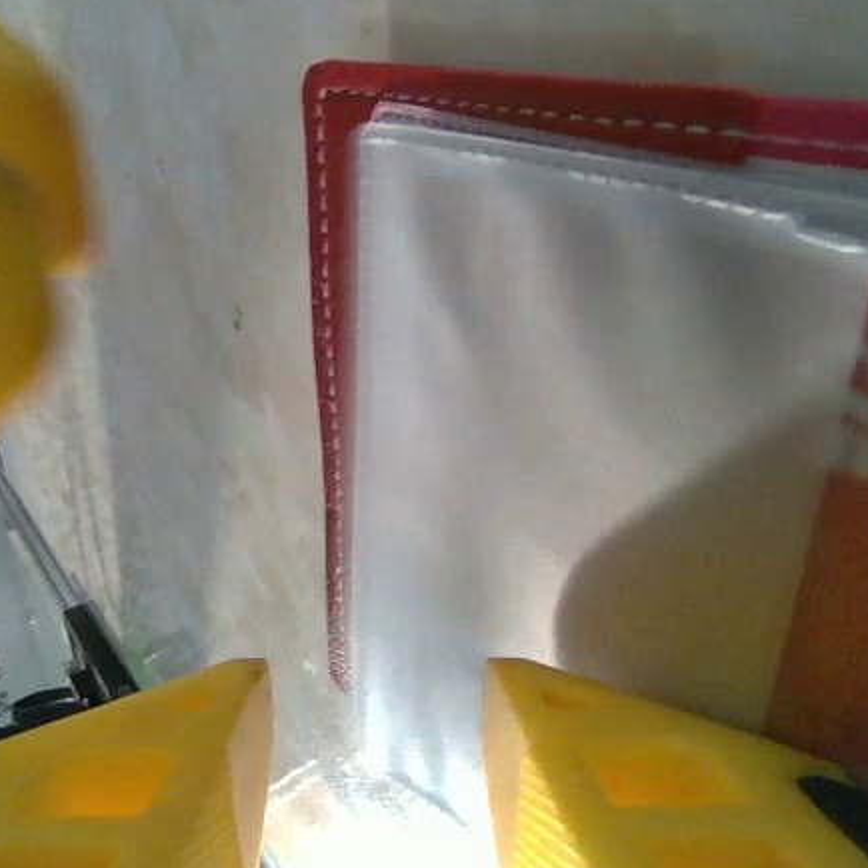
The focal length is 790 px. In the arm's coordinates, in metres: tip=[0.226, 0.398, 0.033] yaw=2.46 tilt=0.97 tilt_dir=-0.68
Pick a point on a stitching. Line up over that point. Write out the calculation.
Stitching: pixel (331, 373)
Spot straight below the gripper: (506, 630)
Offset right in the picture ≈ -0.042 m
Offset up in the picture ≈ 0.023 m
Picture right, in the arm's axes = (cos(yaw), sin(yaw)) = (cos(2.46), sin(2.46)) = (-0.777, 0.630)
Picture up, in the arm's axes = (-sin(yaw), cos(yaw)) = (-0.630, -0.777)
Move = offset right · picture right + offset up · picture up = -0.042 · (-0.777, 0.630) + 0.023 · (-0.630, -0.777) = (0.018, -0.044) m
Goal = tip + move = (0.226, 0.398) + (0.018, -0.044) = (0.244, 0.354) m
Distance to move = √(0.018² + (-0.044)²) = 0.048 m
Already lined up (within 0.02 m)? 0.048 ≥ 0.02, so no
